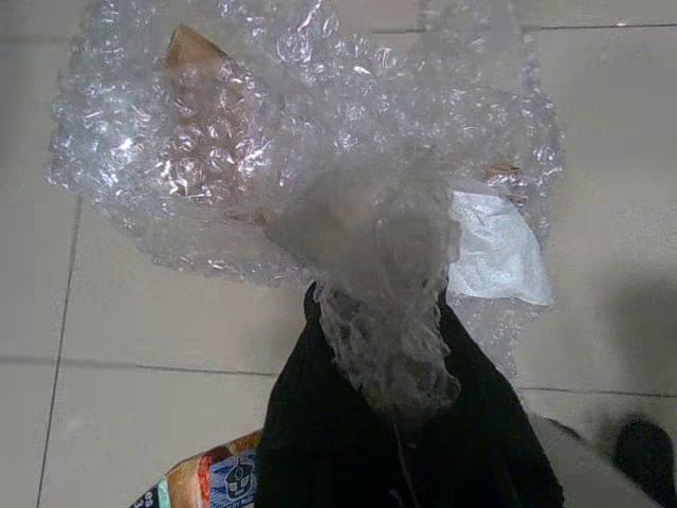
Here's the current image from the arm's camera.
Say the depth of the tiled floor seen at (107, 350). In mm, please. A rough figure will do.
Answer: 644
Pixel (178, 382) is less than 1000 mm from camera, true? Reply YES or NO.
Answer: YES
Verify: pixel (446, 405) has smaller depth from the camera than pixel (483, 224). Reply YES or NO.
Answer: YES
